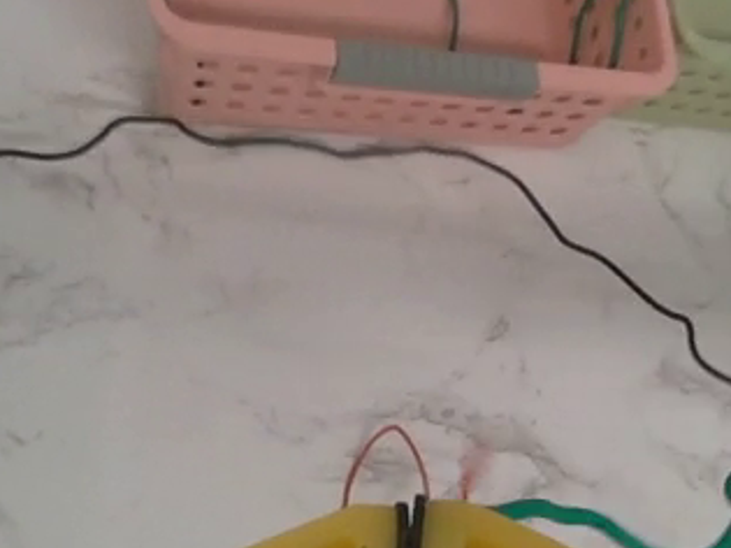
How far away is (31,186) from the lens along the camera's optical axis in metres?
0.362

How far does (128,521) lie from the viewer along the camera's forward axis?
13.06 inches

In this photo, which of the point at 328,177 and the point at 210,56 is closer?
the point at 210,56

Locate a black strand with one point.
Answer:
(242,140)

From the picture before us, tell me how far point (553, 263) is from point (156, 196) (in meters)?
0.179

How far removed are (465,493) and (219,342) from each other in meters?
0.117

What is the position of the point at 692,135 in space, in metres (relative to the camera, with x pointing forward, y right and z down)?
(0.461, 0.169, -0.071)

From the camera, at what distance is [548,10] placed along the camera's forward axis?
0.451 meters

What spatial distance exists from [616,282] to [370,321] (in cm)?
12.3

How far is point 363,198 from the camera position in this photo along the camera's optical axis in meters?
0.399

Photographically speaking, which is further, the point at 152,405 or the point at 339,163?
the point at 339,163

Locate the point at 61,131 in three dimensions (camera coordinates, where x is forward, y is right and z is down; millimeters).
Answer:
(372, -124, -58)

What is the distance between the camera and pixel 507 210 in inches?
16.41

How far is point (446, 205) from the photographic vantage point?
409 millimetres

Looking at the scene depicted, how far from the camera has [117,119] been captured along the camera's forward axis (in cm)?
38.0

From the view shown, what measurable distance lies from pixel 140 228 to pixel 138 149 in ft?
0.115

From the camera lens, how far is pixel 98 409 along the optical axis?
341 mm

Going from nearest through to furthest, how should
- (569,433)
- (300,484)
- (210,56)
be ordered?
(210,56) < (300,484) < (569,433)
